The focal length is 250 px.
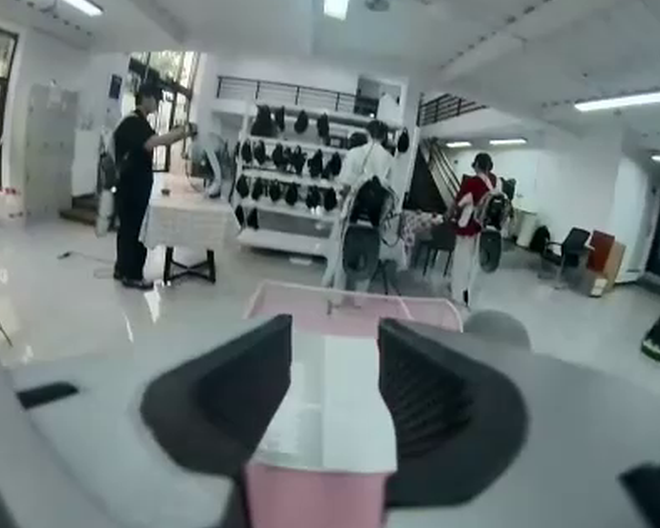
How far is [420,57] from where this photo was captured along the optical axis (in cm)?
243.4

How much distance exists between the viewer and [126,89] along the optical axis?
11.663ft

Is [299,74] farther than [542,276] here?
Yes

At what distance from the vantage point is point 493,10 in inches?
47.87

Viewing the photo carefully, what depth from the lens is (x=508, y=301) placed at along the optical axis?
2909 mm

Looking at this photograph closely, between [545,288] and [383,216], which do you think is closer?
[383,216]

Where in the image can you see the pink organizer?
[313, 517]

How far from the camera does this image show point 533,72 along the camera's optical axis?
197.7cm

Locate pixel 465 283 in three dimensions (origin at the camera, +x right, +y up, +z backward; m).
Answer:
(1.469, -0.261, -2.620)

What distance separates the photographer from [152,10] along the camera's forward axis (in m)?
1.58

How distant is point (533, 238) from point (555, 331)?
298.3cm

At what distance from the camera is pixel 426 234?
10.482ft

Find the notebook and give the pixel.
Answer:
(326, 415)

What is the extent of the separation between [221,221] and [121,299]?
43.22 inches

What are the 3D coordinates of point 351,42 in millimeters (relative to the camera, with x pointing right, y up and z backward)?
(264, 2730, -2367)

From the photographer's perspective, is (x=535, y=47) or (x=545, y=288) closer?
(x=535, y=47)

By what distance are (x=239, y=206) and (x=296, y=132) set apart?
1130mm

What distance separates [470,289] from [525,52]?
2704mm

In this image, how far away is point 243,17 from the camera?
1.94 meters
